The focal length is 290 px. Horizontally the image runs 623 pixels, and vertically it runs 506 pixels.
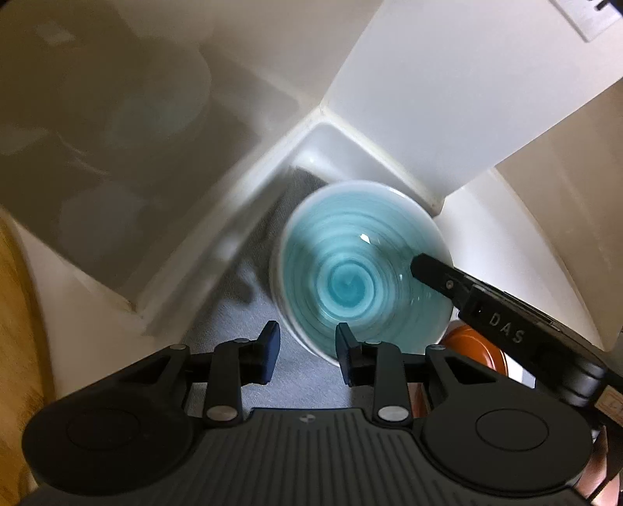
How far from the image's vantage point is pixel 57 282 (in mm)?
182

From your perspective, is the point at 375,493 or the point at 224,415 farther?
the point at 224,415

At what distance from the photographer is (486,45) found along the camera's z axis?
0.418 ft

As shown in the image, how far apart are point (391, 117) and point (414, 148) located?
0.114ft

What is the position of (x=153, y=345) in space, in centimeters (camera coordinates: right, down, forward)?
(-12.1, 6.5, 20.2)

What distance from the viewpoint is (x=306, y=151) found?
0.269 m

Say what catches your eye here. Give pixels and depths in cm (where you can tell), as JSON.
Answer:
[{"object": "wooden board", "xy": [20, 331]}, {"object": "brown plate", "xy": [479, 350], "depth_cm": 28.7}, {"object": "grey mat", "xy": [230, 331]}, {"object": "turquoise bowl", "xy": [360, 273]}]

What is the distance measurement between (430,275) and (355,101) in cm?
16.0

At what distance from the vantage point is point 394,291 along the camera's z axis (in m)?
0.207

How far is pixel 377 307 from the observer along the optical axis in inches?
8.24

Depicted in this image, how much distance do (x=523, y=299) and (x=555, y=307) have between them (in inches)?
6.01

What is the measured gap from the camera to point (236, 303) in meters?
0.226

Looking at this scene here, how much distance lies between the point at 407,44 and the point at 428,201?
0.157m

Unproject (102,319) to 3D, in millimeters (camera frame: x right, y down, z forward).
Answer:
(-165, 46, 191)

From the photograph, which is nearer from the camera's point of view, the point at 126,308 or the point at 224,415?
the point at 224,415

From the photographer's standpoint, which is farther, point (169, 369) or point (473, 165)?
point (473, 165)

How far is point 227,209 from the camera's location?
8.48 inches

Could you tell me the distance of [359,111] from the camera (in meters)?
0.234
